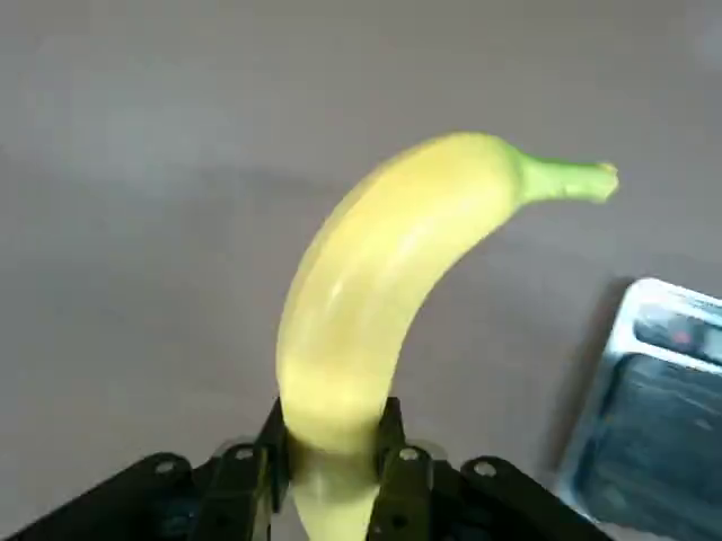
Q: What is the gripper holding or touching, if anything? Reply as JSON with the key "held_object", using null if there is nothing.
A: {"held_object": "banana"}
Q: What distance is the banana located at (372, 283) from the camera at? Use a full sentence.
A: The depth of the banana located at (372, 283) is 11.4 centimeters.
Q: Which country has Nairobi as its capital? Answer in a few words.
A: Kenya
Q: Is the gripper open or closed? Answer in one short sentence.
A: The gripper is closed around an object, with its jaws kept apart by it.
Q: How far off is pixel (10, 192) from whoever took this picture? Use a full sentence.
A: The distance from the camera to pixel (10, 192) is 31.7 centimeters.
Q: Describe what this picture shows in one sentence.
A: A black two-jaw gripper holds a yellow banana with a green stem above a plain greyish surface, with part of a silver and dark rectangular object at the right edge.
